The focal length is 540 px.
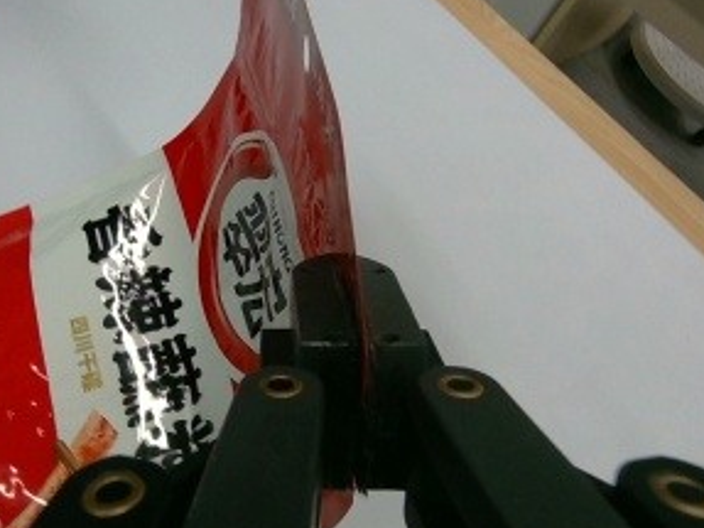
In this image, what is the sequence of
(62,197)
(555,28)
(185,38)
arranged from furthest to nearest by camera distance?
(555,28), (185,38), (62,197)

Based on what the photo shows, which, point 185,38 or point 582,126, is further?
point 582,126

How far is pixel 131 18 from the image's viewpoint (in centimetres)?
30.6

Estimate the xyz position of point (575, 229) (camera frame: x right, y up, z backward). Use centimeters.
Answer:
(13.4, 2.1, -34.1)

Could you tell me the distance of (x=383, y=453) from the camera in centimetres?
8.0

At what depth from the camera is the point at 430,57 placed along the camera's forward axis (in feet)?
1.268

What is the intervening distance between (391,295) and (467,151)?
27.1 cm

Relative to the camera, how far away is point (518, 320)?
11.33 inches

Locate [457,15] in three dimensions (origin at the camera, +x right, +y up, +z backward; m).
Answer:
(0.087, 0.208, -0.459)

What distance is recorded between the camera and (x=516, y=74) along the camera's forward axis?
44.5cm

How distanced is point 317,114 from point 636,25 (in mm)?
1970

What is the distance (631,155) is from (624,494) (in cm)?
44.0

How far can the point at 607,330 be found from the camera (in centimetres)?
30.6

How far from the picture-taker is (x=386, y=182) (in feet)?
1.006

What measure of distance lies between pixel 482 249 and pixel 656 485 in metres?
0.251

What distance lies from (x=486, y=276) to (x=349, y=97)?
13.8 centimetres

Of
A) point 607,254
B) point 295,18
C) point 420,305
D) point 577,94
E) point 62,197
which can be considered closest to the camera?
point 295,18

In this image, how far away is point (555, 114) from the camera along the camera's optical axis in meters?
0.400

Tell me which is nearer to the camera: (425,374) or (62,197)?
(425,374)

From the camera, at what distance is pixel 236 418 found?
0.064 metres

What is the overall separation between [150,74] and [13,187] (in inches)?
4.07

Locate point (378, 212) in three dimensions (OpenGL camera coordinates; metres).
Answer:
(0.014, 0.028, -0.293)

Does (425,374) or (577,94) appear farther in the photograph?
(577,94)
